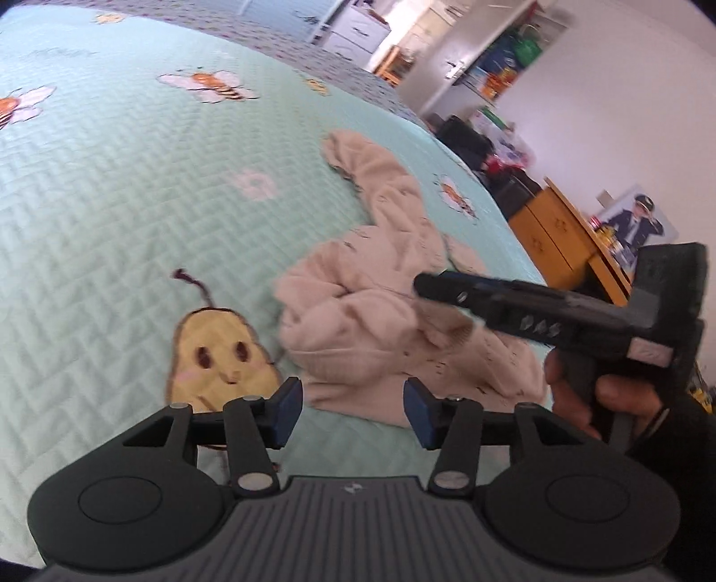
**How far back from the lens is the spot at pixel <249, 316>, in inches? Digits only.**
8.1

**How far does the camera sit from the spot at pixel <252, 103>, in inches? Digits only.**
15.7

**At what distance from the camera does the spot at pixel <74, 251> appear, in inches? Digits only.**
5.7

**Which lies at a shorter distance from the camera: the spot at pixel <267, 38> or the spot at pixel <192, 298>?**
spot at pixel <192, 298>

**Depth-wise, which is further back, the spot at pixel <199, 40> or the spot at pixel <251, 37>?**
spot at pixel <251, 37>

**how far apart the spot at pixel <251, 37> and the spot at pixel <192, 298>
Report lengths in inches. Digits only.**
37.6

